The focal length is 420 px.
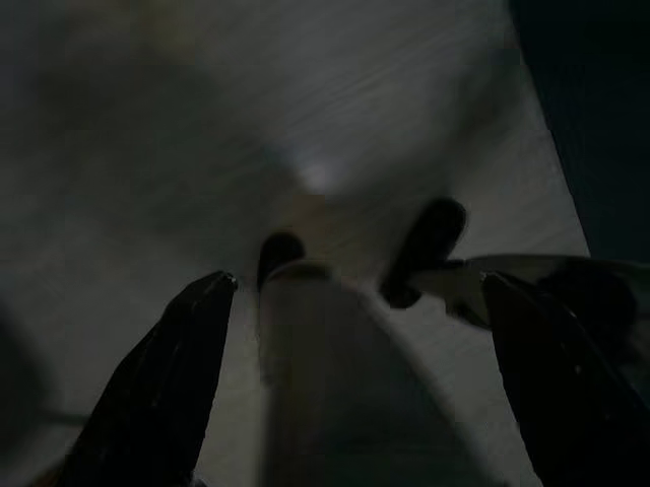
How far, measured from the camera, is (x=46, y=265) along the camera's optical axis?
56.2 cm

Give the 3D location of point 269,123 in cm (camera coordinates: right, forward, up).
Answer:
(-8.2, 57.0, 16.5)

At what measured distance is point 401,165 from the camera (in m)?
0.611

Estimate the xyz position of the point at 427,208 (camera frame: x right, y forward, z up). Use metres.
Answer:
(0.150, 0.633, 0.052)

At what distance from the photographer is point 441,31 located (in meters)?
0.577

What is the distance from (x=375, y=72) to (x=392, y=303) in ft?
1.134

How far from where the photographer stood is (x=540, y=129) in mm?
634

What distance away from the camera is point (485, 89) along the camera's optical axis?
1.985ft

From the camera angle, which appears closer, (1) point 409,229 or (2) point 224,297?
(2) point 224,297

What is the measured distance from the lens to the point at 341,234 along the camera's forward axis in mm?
619

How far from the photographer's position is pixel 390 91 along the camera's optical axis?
585 millimetres

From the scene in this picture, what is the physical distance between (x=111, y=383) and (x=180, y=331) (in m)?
0.014

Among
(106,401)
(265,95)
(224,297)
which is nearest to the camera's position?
(106,401)

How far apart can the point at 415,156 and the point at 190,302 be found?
1.880 ft

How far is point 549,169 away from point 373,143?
0.293 m

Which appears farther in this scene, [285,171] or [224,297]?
[285,171]

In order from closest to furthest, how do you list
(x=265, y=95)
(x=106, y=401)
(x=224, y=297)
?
(x=106, y=401) < (x=224, y=297) < (x=265, y=95)

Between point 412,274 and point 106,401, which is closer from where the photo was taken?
point 106,401

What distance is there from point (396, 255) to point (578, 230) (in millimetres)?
313

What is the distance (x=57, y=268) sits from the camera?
564 millimetres

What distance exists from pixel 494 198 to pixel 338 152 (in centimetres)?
25.8

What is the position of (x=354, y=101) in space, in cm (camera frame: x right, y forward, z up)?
(3.6, 58.1, 19.8)

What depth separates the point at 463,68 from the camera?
593 millimetres
